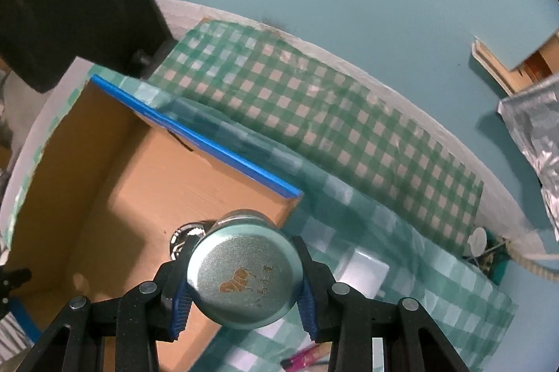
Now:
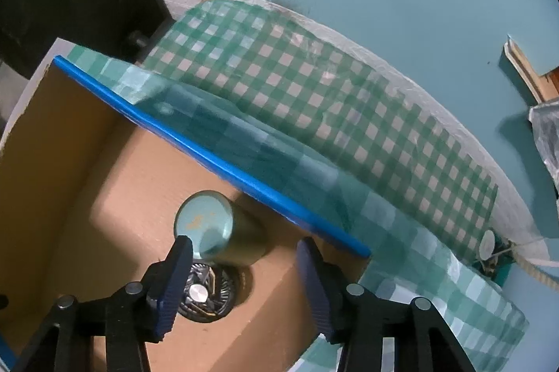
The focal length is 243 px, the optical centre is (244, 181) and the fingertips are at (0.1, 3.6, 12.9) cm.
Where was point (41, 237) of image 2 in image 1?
[69, 222]
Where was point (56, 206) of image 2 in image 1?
[83, 196]
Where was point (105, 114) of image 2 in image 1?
[125, 121]
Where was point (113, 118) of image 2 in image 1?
[132, 124]
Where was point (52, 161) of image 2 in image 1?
[84, 156]
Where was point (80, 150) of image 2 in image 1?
[105, 149]
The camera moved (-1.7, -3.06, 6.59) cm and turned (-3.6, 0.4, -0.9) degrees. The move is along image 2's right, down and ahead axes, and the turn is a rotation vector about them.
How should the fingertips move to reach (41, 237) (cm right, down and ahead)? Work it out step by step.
In image 1: (69, 222)
Lens distortion: too large to triangulate
Estimated depth ≈ 17.9 cm
Right of the camera ≈ -20.8 cm
Down from the camera ≈ 5.8 cm
Offset = (right, down, depth) - fingertips = (-20.8, 5.8, 17.9) - (0.1, 3.6, 12.9) = (-20.9, 2.2, 5.0) cm
If I closed now, would that point be between the fingertips? no
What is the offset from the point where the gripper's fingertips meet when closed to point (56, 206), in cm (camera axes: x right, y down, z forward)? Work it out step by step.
In image 1: (83, 196)
Lens distortion: too large to triangulate
Estimated depth ≈ 18.6 cm
Right of the camera ≈ -18.6 cm
Down from the camera ≈ 2.4 cm
Offset = (right, down, depth) - fingertips = (-18.6, 2.4, 18.6) - (0.1, 3.6, 12.9) = (-18.7, -1.2, 5.7) cm
If I closed now, would that point be between the fingertips? no
